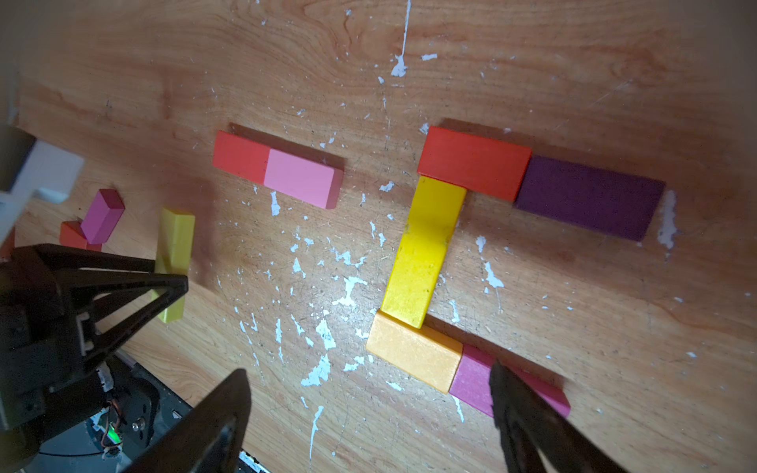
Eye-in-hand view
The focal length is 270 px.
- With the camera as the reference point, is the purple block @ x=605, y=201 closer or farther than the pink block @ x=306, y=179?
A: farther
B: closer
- B
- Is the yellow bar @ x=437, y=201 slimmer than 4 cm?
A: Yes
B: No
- A
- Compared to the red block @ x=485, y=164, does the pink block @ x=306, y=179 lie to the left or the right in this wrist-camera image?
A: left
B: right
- A
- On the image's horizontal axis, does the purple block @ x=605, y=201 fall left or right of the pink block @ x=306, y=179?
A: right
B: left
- A
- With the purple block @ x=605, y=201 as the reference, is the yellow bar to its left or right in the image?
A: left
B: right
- A
